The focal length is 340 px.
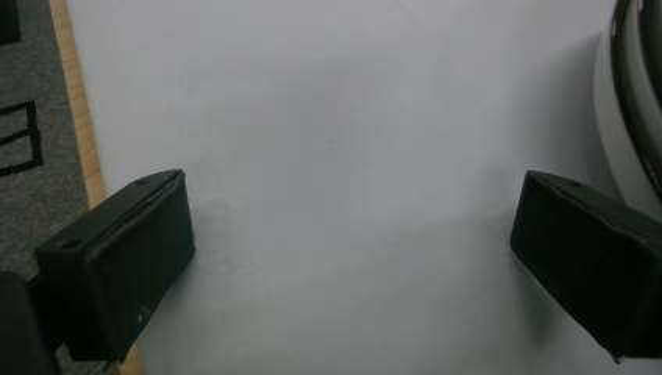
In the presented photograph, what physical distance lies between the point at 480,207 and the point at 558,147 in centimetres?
4.4

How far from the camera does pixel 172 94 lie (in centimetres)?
14.3

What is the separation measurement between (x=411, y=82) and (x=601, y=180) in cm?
8.5

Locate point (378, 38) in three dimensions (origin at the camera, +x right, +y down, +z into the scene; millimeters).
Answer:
(22, -68, 154)

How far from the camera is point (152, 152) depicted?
13.5 centimetres

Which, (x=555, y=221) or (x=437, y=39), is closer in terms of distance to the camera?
(x=555, y=221)

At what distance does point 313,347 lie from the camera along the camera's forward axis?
114 mm

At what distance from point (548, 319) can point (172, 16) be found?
18.9 centimetres

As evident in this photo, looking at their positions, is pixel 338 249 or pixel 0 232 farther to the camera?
pixel 0 232

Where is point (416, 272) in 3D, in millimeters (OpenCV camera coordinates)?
(30, 30, 121)

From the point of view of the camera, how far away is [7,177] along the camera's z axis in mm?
997

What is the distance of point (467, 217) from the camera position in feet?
0.420

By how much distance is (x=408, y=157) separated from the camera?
0.446 feet

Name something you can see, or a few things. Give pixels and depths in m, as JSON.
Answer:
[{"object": "pale cloth", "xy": [336, 157], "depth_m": 0.136}, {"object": "plate", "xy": [636, 86], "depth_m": 0.083}]

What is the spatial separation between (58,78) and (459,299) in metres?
1.432

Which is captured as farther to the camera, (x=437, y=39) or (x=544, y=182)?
(x=437, y=39)

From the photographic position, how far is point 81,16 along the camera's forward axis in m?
0.153

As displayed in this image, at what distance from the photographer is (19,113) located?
3.512 ft
